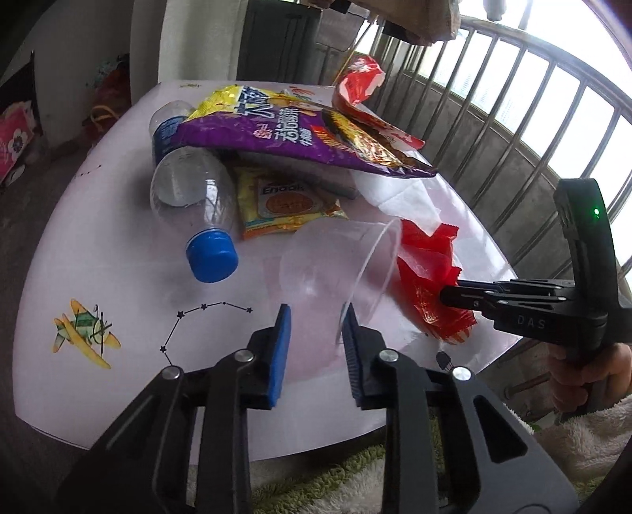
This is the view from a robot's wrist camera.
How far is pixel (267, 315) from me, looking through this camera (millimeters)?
162 mm.

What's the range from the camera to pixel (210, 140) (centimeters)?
14.3 cm.

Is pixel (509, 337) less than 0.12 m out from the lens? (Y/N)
N.

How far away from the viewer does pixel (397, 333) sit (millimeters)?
174 mm.

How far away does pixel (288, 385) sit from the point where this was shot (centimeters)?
13.5 cm.

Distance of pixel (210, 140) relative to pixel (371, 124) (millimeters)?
191 mm.

